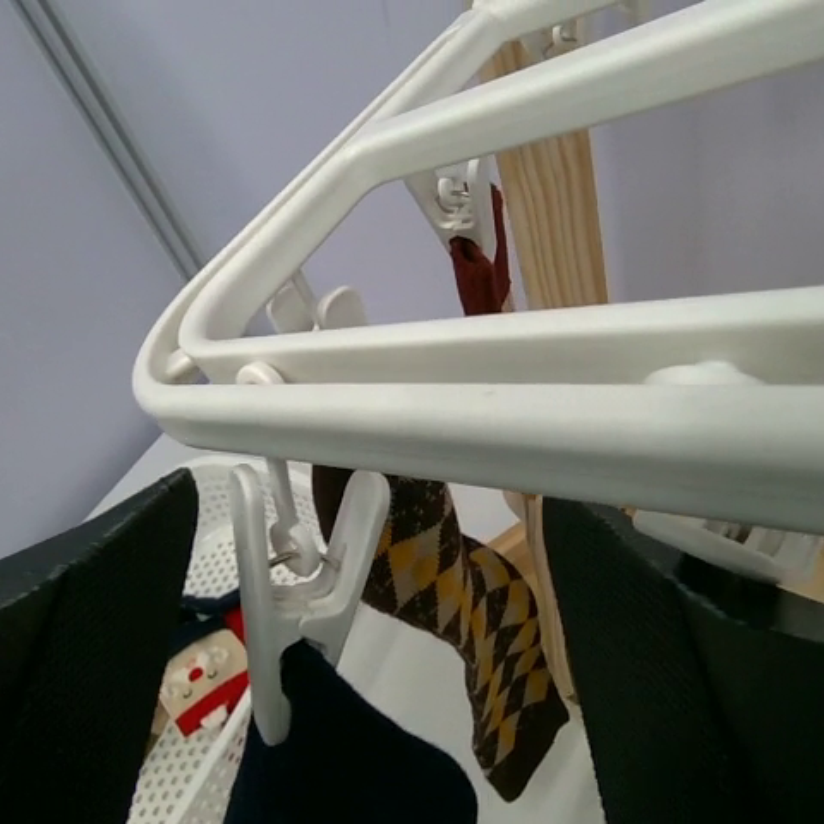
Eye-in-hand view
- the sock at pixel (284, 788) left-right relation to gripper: Left
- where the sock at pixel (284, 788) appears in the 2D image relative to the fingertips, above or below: Below
